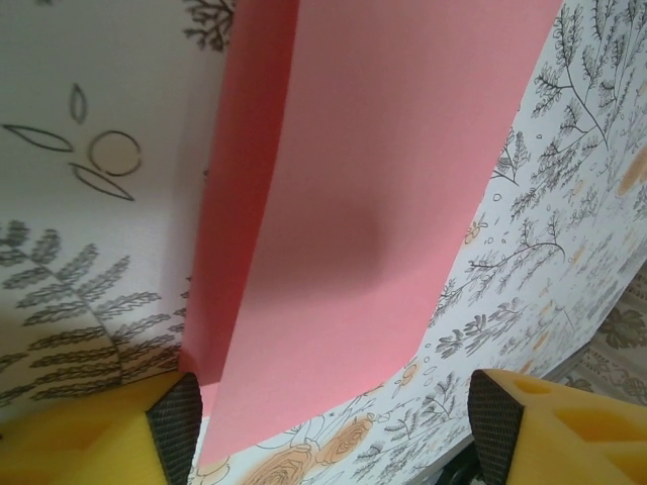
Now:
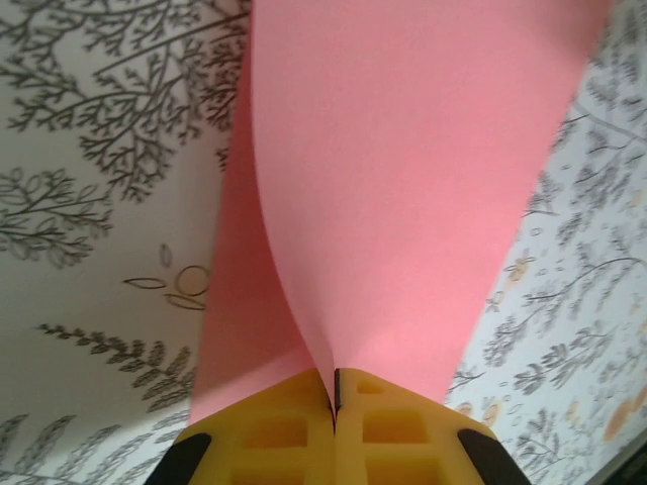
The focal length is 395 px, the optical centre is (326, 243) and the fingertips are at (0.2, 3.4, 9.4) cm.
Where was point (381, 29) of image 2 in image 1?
out of view
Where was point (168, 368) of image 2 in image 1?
[61, 270]
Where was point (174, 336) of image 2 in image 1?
[76, 227]
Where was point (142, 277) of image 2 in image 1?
[35, 127]
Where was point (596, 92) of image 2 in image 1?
[585, 64]
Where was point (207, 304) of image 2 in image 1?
[134, 193]
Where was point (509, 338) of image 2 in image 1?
[444, 302]
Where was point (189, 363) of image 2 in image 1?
[94, 267]
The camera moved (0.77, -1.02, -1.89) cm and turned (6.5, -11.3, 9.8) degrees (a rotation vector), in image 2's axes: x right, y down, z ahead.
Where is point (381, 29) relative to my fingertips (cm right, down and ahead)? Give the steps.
Same point in image 1: out of view, so can't triangulate
Depth ≈ 9.2 cm
Right of the camera = (x - centre x) × depth / focal length = (381 - 326) × 9.2 / 395 = 1.3 cm
Down from the camera = (y - centre y) × depth / focal length = (29 - 243) × 9.2 / 395 = -5.0 cm
Offset = (right, down, depth) - fingertips = (1.3, -5.0, 9.2) - (0.2, 3.4, 9.4) = (1.1, -8.4, -0.2) cm
Between the fingers? no
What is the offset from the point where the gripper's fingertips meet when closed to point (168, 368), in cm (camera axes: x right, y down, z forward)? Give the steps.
Same point in image 1: (61, 270)
Lens distortion: small
Corrected for the turn = (61, 270) rotated by (-6.5, 11.3, -9.8) degrees = (169, 346)
Parallax in y = 346 - 368 = -22 px
Pixels from centre = 346 - 243 = 103 px
Depth = (focal length × move down - pixels from centre × move ahead) / parallax = (395 × (-1.02) - 103 × (-1.89)) / (-22) = (-402.9 - (-194.67)) / (-22) = -208.23 / (-22) = 9.5 cm
Right of the camera = (x - centre x) × depth / focal length = (168 - 326) × 9.5 / 395 = -3.8 cm
Down from the camera = (y - centre y) × depth / focal length = (368 - 243) × 9.5 / 395 = 3.0 cm
Offset = (right, down, depth) - fingertips = (-3.8, 3.0, 9.5) - (0.2, 3.4, 9.4) = (-4.0, -0.4, 0.1) cm
Between the fingers? maybe
